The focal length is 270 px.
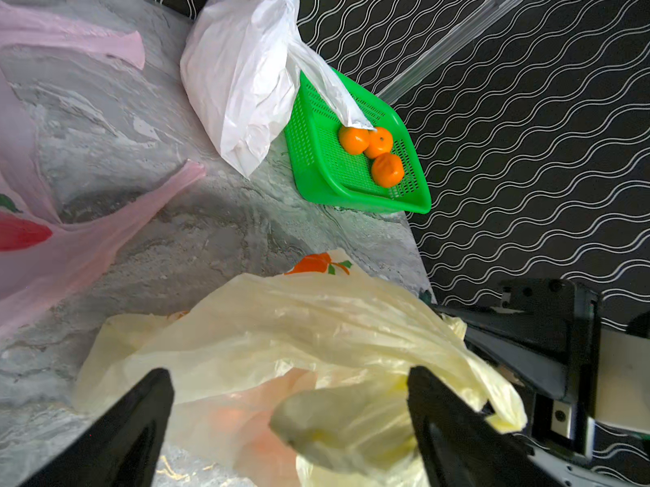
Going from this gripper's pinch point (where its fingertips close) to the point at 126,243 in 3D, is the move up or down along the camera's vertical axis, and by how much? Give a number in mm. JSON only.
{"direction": "up", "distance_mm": 46}

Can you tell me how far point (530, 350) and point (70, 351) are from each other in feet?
1.144

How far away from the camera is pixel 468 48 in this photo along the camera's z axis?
2.385 ft

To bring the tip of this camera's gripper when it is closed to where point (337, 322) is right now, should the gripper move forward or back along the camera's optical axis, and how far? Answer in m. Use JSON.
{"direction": "forward", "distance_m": 0.044}

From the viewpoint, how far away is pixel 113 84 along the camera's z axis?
0.302 metres

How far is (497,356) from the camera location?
7.55 inches

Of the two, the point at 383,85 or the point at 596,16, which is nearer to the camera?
the point at 596,16

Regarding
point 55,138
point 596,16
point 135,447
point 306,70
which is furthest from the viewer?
point 596,16

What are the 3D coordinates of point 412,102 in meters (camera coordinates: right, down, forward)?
(0.256, -0.396, 0.832)

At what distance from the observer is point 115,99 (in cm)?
29.9

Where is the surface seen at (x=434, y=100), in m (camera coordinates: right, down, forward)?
(0.300, -0.377, 0.789)

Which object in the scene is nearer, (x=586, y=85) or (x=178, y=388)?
(x=178, y=388)

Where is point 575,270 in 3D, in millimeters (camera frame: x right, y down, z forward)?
(499, 50, 619)

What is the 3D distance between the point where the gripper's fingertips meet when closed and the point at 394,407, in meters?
0.055

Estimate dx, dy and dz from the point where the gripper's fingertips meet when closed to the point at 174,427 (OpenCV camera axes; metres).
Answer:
(-0.111, 0.092, 0.116)

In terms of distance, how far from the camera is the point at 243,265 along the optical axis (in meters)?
0.363

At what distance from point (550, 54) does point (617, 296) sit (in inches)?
18.75

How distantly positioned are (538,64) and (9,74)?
905 mm

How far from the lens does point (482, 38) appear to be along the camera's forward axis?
0.708m

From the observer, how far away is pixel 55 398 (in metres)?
0.201

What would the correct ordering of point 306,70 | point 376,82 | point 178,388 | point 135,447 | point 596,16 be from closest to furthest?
point 135,447, point 178,388, point 306,70, point 596,16, point 376,82

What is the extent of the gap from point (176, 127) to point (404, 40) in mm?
621

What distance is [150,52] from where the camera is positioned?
0.353m

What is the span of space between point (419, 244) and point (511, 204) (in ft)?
0.774

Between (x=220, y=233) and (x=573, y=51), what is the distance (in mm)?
777

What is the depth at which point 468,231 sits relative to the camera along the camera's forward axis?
74.7cm

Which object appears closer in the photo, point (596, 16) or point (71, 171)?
point (71, 171)
